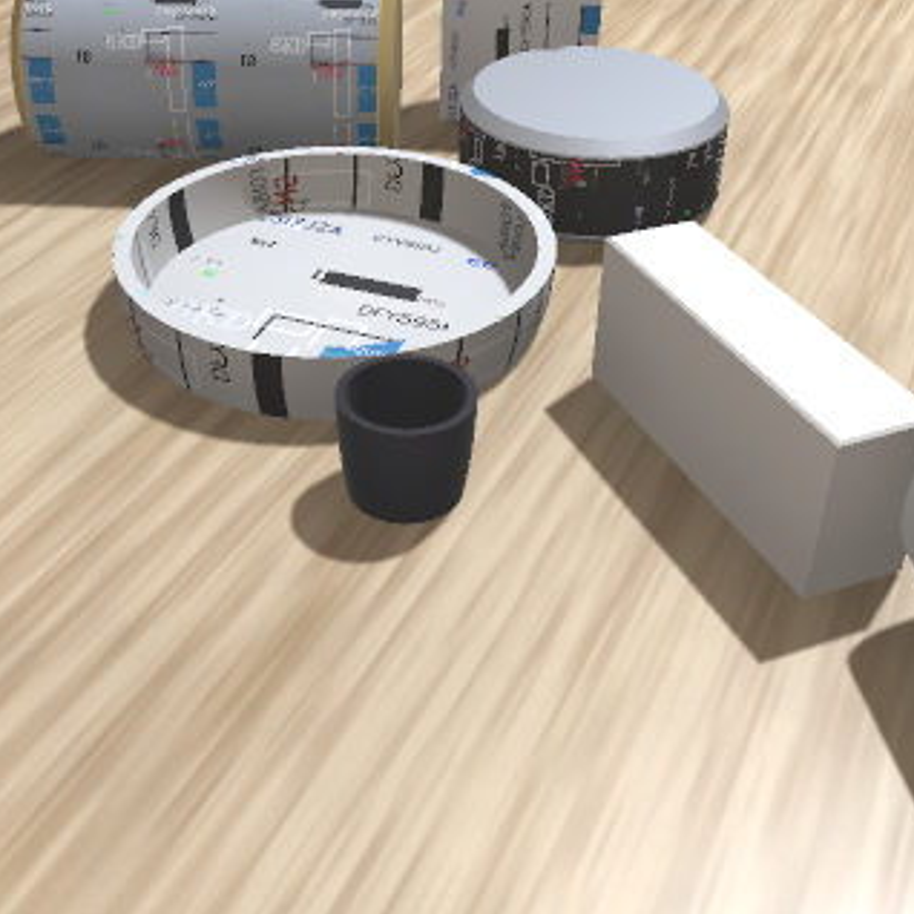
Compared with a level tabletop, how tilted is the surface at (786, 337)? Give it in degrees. about 0 degrees
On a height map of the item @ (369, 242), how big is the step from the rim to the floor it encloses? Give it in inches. about 0.7 inches
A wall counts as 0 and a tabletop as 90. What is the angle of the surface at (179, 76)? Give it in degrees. about 12 degrees
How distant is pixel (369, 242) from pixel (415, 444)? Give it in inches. about 5.3 inches
